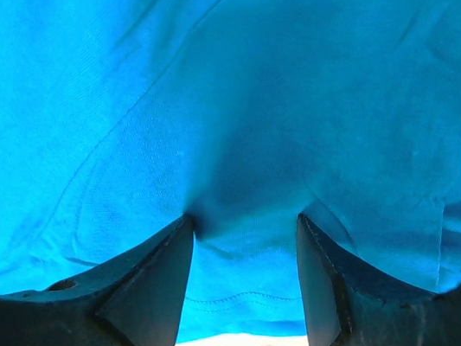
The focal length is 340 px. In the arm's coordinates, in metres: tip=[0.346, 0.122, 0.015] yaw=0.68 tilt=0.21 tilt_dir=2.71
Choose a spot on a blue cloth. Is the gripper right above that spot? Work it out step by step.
Blue cloth: pixel (243, 103)
Where the gripper would land: (243, 223)
Offset right in the picture ≈ 0.001 m
Offset up in the picture ≈ 0.055 m
Picture right, in the arm's axes = (cos(yaw), sin(yaw)) = (cos(0.68), sin(0.68)) = (0.778, 0.629)
Picture up, in the arm's axes = (-sin(yaw), cos(yaw)) = (-0.629, 0.778)
Move = offset right · picture right + offset up · picture up = 0.001 · (0.778, 0.629) + 0.055 · (-0.629, 0.778) = (-0.034, 0.043) m
Target = tip + move = (0.346, 0.122) + (-0.034, 0.043) = (0.312, 0.165) m
Length of the move = √((-0.034)² + 0.043²) = 0.055 m
Lined up (within 0.02 m)? 0.055 ≥ 0.02, so no
